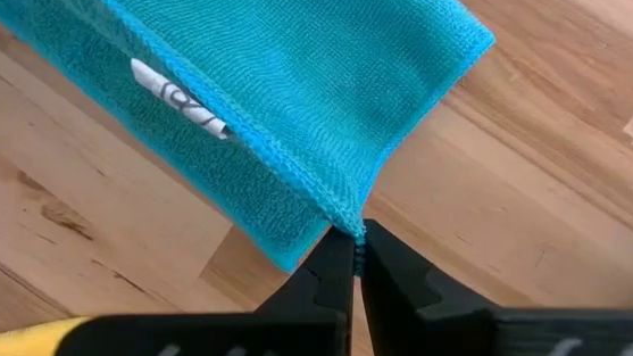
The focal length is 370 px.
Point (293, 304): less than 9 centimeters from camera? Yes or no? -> Yes
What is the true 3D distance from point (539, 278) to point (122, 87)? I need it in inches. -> 8.1 inches
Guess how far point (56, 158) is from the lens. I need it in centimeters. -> 18.5 centimeters
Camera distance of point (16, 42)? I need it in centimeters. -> 18.3 centimeters
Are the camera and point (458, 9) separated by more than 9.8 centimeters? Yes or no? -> Yes
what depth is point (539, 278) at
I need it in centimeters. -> 15.9 centimeters
